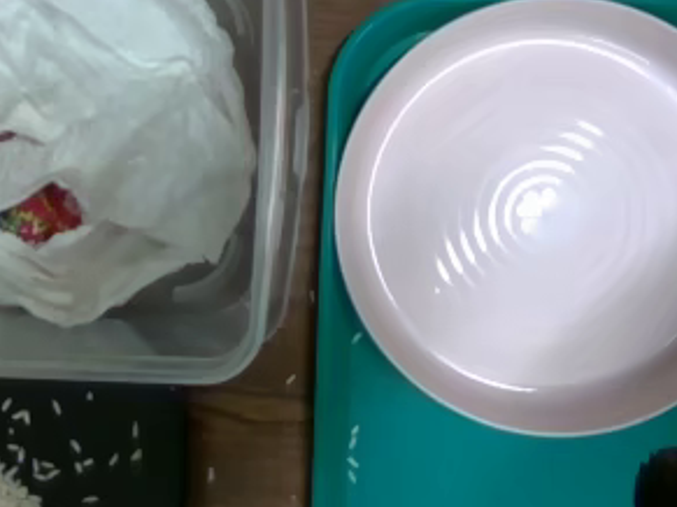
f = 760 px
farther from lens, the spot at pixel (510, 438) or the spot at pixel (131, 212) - the spot at pixel (510, 438)
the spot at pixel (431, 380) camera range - 0.331 m
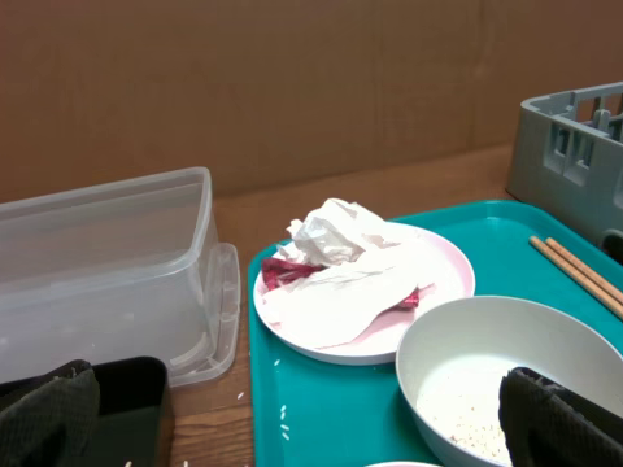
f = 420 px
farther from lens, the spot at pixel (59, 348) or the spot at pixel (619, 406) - the spot at pixel (59, 348)
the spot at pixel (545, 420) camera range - 0.080 m
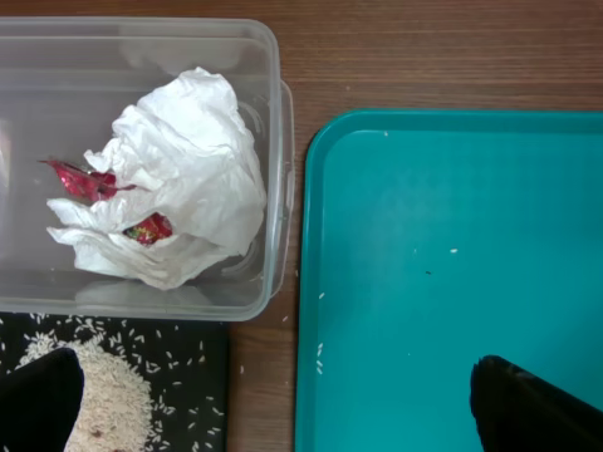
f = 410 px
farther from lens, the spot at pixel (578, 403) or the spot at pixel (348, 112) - the spot at pixel (348, 112)
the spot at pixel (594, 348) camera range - 0.342 m
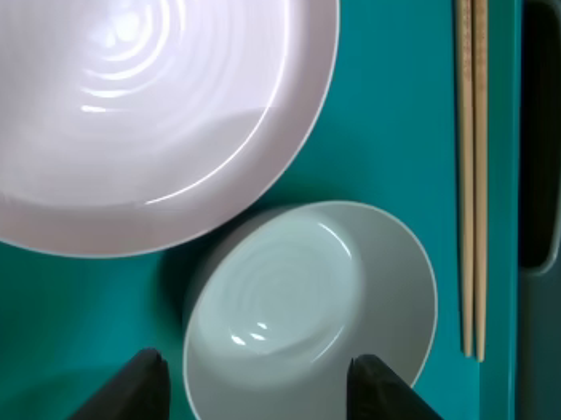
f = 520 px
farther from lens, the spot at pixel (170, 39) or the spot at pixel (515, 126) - the spot at pixel (515, 126)
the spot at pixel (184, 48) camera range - 0.211 m
